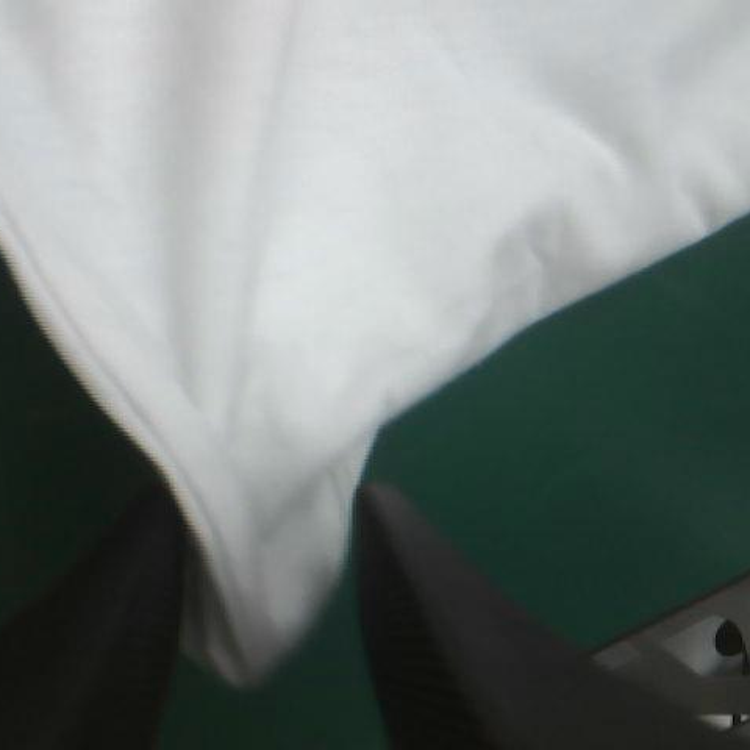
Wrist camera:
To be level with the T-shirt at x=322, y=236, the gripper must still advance seven centimetres.
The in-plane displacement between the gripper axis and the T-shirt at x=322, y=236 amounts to one centimetre right and three centimetres up.
